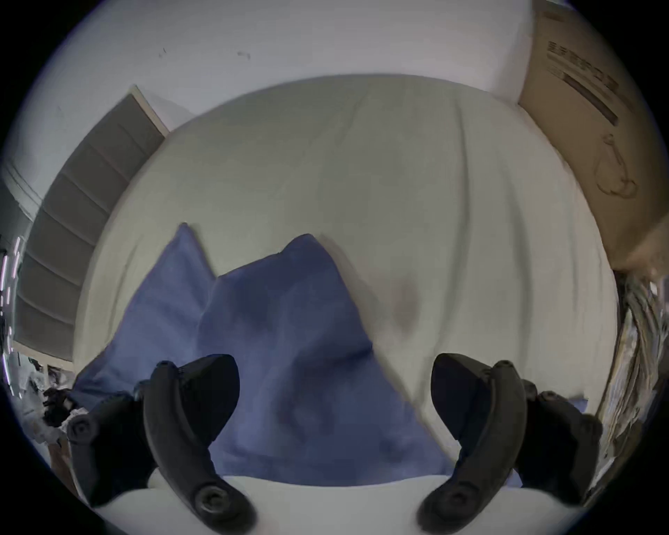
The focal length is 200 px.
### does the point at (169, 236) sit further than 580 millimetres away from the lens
no

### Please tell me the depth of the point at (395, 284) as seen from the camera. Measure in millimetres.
Roughly 159 millimetres.

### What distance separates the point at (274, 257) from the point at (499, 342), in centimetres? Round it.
approx 22 centimetres

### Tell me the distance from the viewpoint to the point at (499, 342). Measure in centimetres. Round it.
12 centimetres, roughly.

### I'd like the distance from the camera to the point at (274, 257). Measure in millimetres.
185 millimetres or so.

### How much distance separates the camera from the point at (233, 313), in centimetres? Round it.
The camera is 17 centimetres from the point at (233, 313).

